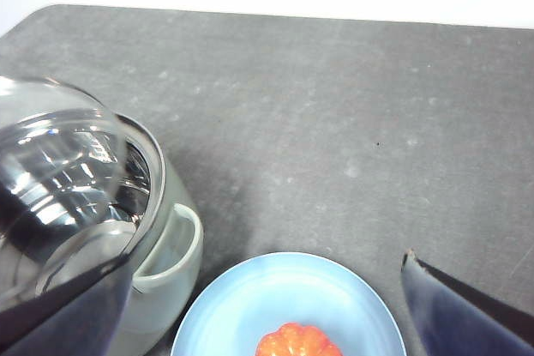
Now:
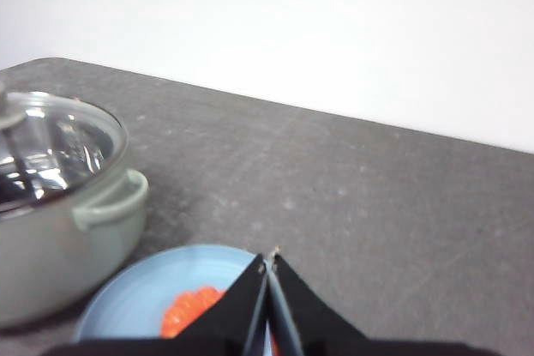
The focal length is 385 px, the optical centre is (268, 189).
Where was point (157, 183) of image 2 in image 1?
[200, 164]
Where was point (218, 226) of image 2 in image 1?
[278, 214]
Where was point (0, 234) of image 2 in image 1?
hidden
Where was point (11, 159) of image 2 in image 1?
[46, 192]
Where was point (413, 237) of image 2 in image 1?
[507, 194]
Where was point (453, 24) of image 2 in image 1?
out of view
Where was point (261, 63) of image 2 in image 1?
out of view
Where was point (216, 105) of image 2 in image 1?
[242, 38]
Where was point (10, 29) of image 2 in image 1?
out of view
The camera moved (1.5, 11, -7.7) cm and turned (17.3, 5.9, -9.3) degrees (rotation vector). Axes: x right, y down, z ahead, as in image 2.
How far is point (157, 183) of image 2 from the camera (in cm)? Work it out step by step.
Match in image 1: (200, 164)
Lens distortion: small
Without the rotation = (200, 164) rotated by (-17.3, -5.9, 9.3) degrees = (152, 268)
Parallax in y = 268 − 183 = 85 px
Pixels from centre = 268 − 189 = 79 px
Depth = (focal length × move down − pixels from centre × move ahead) / parallax = (385 × 11 − 79 × (-7.7)) / 85 = (4235 − (-608.3)) / 85 = 4843.3 / 85 = 57.0 cm
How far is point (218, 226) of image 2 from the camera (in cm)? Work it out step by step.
Match in image 1: (278, 214)
Lens distortion: small
Without the rotation = (278, 214) rotated by (-17.3, -5.9, 9.3) degrees = (223, 335)
Parallax in y = 335 − 226 = 109 px
Pixels from centre = 335 − 189 = 146 px
Depth = (focal length × move down − pixels from centre × move ahead) / parallax = (385 × 11 − 146 × (-7.7)) / 109 = (4235 − (-1124.2)) / 109 = 5359.2 / 109 = 49.2 cm
